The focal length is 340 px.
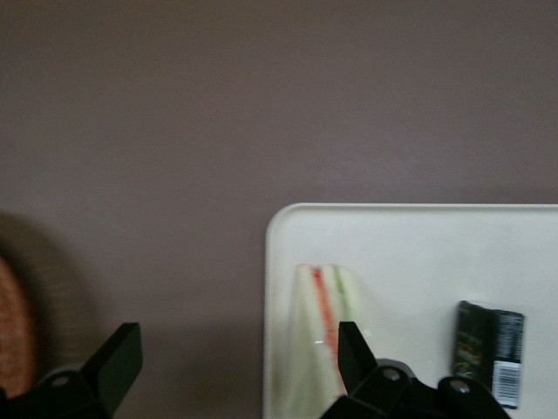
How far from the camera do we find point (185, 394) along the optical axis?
31.8cm

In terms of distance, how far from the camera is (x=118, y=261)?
0.332 metres

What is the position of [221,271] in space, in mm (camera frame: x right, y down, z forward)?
(-58, 55, 328)

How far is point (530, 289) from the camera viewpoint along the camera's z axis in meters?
0.312

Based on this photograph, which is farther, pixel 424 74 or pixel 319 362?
pixel 424 74

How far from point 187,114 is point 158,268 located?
157 millimetres

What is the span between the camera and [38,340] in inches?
12.83

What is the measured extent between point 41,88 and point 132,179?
5.61 inches

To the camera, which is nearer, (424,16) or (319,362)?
(319,362)

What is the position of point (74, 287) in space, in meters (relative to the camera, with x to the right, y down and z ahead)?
(-0.204, 0.073, 0.331)

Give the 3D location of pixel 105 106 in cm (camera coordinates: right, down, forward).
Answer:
(-18.3, -11.2, 35.0)

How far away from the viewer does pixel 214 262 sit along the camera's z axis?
1.079 feet

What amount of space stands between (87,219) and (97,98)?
0.127 m

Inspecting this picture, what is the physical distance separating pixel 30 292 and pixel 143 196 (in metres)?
0.145

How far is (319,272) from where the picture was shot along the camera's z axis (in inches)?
12.61

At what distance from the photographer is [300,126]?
338 mm

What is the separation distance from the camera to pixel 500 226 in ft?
1.044

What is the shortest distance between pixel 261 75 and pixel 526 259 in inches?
12.26

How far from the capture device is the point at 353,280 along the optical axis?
319mm

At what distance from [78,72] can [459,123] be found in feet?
1.293
